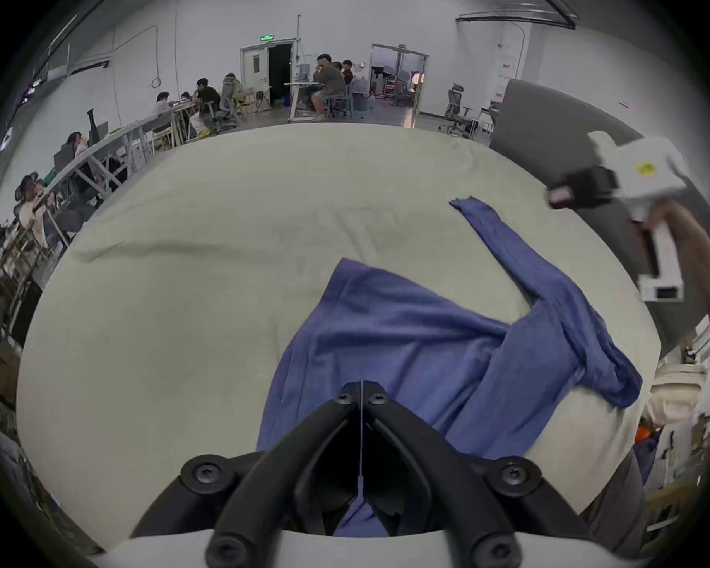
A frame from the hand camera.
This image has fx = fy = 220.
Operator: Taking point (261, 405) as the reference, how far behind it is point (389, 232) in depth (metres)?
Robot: 0.164 meters.
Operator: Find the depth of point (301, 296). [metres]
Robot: 0.248 meters.
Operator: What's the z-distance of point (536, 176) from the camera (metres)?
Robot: 0.769 meters.
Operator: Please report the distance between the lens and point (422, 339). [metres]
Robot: 0.220 meters.
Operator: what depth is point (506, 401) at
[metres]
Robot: 0.171 meters.
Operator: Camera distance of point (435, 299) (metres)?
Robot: 0.244 meters.
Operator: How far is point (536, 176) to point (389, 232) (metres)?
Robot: 1.069 meters.
